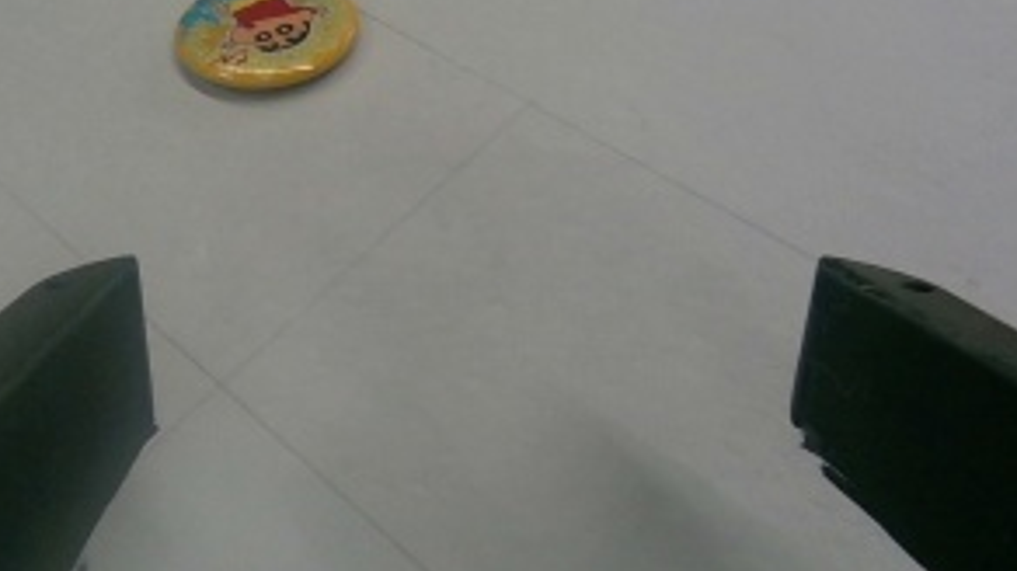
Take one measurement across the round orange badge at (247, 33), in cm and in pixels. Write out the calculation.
Real span ≈ 4.2 cm
Opposite edges: (179, 33), (356, 33)
Span in pixels = 356 - 179 = 177 px
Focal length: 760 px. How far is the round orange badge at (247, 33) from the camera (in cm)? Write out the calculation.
Distance from the camera = focal length × real span / span in pixels = 760 × 4.2 / 177 = 18.0 cm
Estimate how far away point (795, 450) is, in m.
0.125
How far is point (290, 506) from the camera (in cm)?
12.1
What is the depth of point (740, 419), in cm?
12.9
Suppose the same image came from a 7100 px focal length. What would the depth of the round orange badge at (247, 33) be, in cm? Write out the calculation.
Distance from the camera = focal length × real span / span in pixels = 7100 × 4.2 / 177 = 168.5 cm
